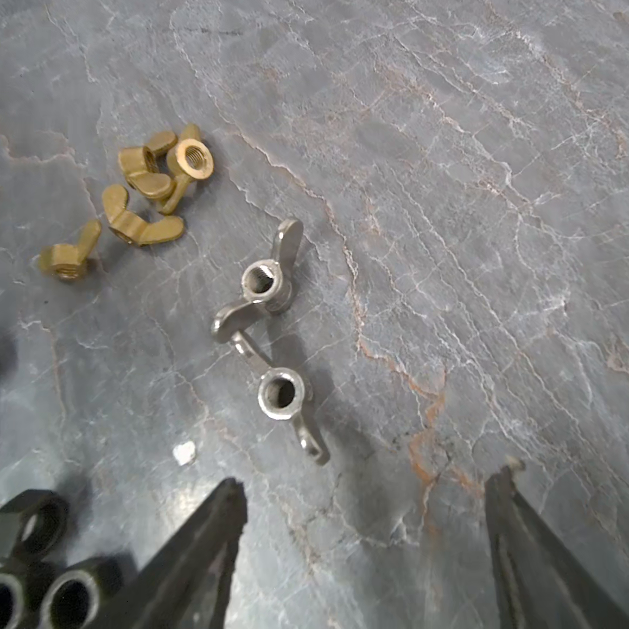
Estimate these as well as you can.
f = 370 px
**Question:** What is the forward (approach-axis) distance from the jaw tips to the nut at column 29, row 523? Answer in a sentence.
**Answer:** Depth-wise, along the approach, the nut at column 29, row 523 lies in front of the fingers by 0.8 inches.

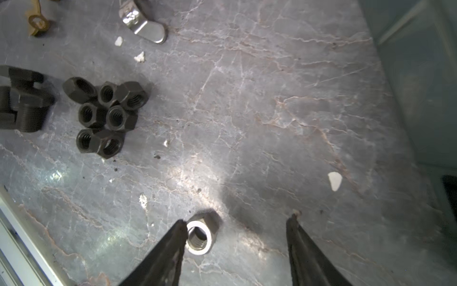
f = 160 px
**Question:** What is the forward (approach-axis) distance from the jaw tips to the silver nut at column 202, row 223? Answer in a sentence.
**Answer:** Depth-wise, along the approach, the silver nut at column 202, row 223 lies in front of the fingers by 0.7 inches.

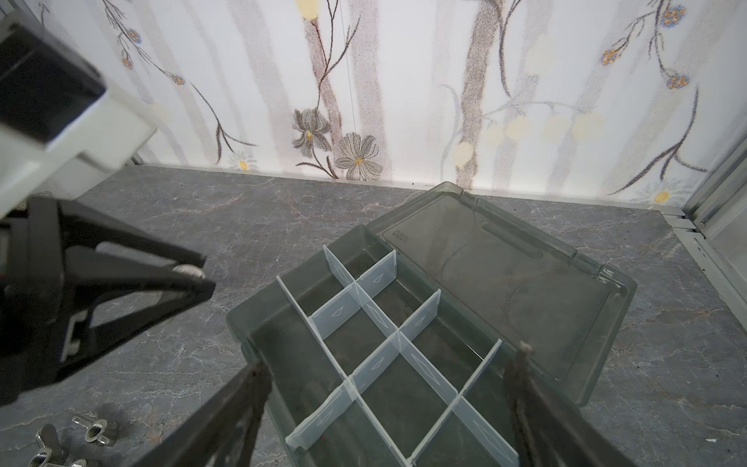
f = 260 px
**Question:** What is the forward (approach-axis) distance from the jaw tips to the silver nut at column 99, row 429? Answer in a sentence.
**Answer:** Depth-wise, along the approach, the silver nut at column 99, row 429 lies in front of the fingers by 3.5 inches.

